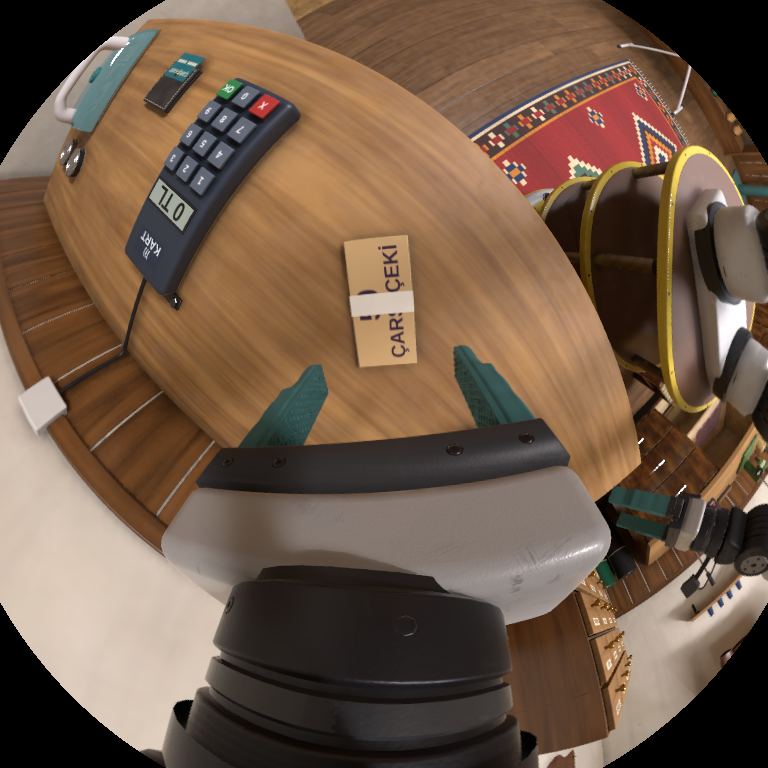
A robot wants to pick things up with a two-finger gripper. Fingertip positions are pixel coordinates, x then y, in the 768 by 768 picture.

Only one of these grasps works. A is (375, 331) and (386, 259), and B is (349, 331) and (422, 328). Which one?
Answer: B

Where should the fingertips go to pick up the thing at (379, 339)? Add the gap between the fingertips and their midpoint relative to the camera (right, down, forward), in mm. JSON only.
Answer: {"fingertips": [[343, 307], [420, 300]], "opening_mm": 90, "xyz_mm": [-3, -92, 296]}

